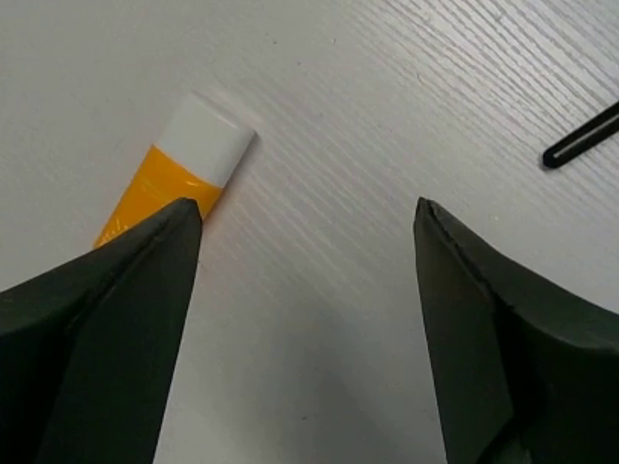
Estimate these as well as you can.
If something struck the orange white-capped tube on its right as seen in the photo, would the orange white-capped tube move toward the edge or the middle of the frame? the edge
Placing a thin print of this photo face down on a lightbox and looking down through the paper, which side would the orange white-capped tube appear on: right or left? right
